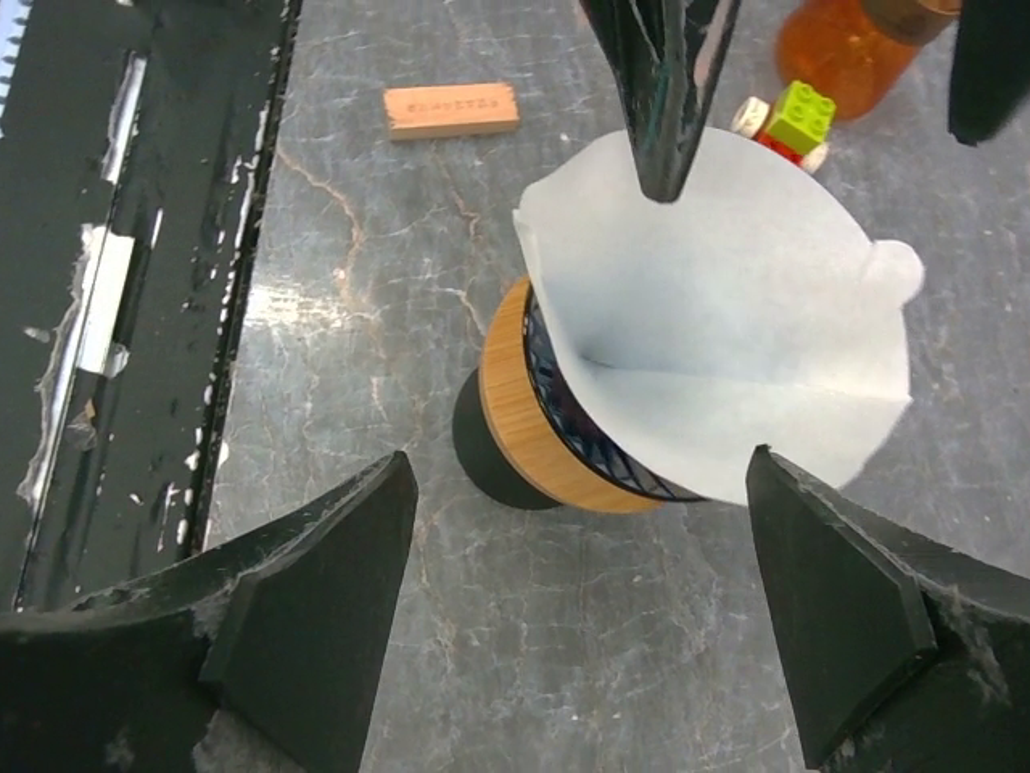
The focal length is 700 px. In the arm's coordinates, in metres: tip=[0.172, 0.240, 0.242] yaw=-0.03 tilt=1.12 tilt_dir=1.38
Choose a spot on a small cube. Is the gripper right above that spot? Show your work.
Small cube: at (802, 113)
Going straight down, the gripper lands at: (444, 506)
Offset right in the image ≈ 0.202 m
Offset up in the image ≈ 0.240 m
Image right, in the arm's axes = (cos(yaw), sin(yaw)) = (cos(-0.03), sin(-0.03)) = (1.000, -0.030)
Image up, in the arm's axes = (-sin(yaw), cos(yaw)) = (0.030, 1.000)
Move = offset right × image right + offset up × image up = 0.202 × (1.000, -0.030) + 0.240 × (0.030, 1.000) = (0.209, 0.234) m
Target = tip + move = (0.172, 0.240) + (0.209, 0.234) = (0.381, 0.474) m
Distance to move = √(0.209² + 0.234²) = 0.314 m
Lined up (within 0.02 m)? 0.314 ≥ 0.02, so no
